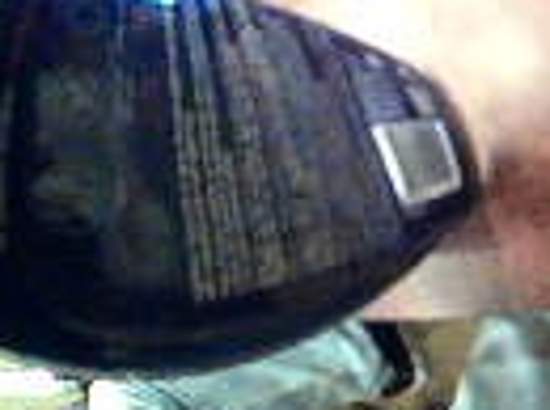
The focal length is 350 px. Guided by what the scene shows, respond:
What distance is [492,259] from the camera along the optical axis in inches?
4.96

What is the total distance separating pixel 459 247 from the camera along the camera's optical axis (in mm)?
139

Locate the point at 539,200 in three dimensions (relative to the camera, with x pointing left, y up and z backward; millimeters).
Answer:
(-101, -5, -109)

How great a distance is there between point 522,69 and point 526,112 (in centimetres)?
1.9

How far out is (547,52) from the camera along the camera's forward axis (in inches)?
3.93

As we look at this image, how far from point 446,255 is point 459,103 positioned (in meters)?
0.070

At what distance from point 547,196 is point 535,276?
3.3 centimetres

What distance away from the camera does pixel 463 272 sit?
13.7 cm

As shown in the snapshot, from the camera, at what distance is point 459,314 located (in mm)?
139

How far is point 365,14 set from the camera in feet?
0.586

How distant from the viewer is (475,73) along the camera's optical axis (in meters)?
0.127

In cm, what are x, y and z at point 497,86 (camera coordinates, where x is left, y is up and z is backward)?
(-9.4, 4.6, -12.0)

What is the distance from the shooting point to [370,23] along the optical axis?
0.578ft

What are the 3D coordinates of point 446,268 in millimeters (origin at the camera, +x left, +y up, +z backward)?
(-74, -32, -144)

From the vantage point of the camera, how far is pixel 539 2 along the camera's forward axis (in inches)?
3.88
